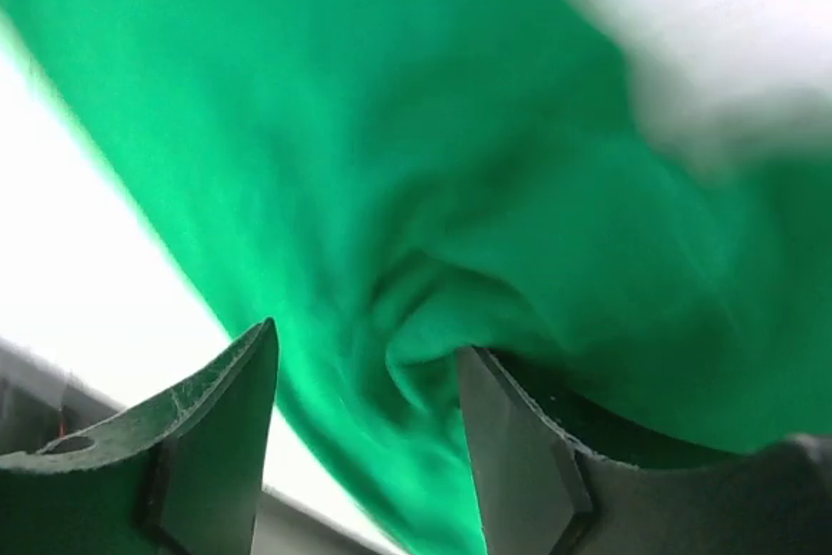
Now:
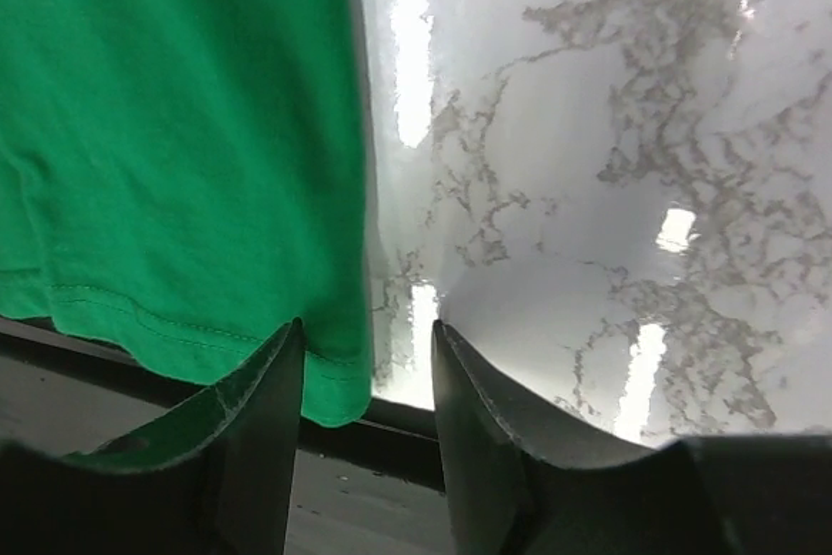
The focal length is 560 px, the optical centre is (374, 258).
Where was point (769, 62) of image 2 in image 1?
out of view
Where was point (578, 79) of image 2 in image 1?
out of view
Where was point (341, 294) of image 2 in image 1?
moved
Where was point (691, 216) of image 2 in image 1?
out of view
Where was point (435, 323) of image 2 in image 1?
moved
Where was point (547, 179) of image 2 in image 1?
out of view
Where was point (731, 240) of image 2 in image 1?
out of view
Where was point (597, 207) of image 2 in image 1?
out of view
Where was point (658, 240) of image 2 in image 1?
out of view
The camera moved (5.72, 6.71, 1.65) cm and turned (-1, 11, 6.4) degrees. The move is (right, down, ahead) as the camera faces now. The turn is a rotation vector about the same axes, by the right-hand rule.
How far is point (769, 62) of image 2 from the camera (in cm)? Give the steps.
Same point in image 1: out of view, so can't triangulate
Estimated depth ≈ 9.1 cm
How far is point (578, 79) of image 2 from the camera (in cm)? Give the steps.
Same point in image 1: out of view, so can't triangulate
Estimated depth ≈ 10.4 cm
